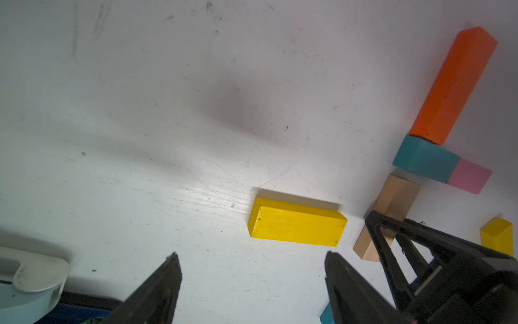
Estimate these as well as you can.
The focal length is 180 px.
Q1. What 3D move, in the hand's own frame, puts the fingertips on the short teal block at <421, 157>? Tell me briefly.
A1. Estimate: 15.4 cm right, 1.4 cm up and 9.0 cm forward.

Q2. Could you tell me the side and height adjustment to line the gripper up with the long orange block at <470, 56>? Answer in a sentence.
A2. Correction is 17.8 cm right and 9.2 cm up.

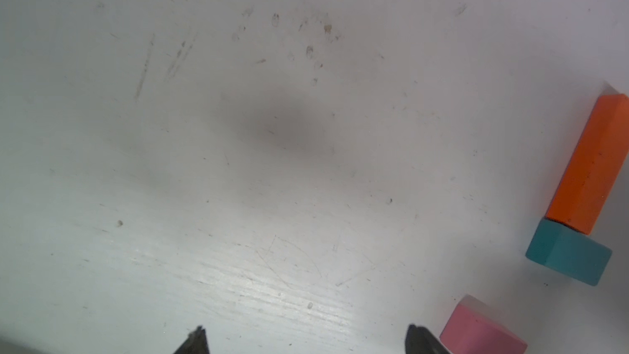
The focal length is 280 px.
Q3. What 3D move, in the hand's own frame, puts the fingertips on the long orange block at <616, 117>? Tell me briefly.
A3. Estimate: 20.3 cm right, 4.0 cm up and 12.4 cm forward.

